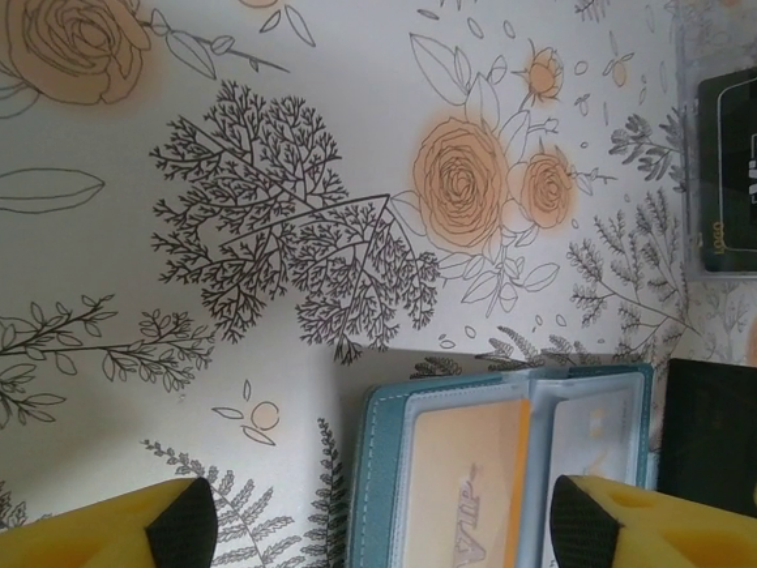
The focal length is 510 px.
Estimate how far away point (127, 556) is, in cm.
6.4
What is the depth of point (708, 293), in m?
0.261
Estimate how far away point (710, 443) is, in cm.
22.4
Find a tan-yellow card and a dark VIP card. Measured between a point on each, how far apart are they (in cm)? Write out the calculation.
Tan-yellow card: at (467, 449), depth ≈ 15.1 cm
Dark VIP card: at (743, 103), depth ≈ 22.2 cm
Offset across the image ≈ 18.9 cm
Depth offset = 22.2 - 15.1 = 7.1 cm
Straight-line distance = √(offset across the image² + depth offset²) = √(18.9² + 7.1²) = 20.2 cm
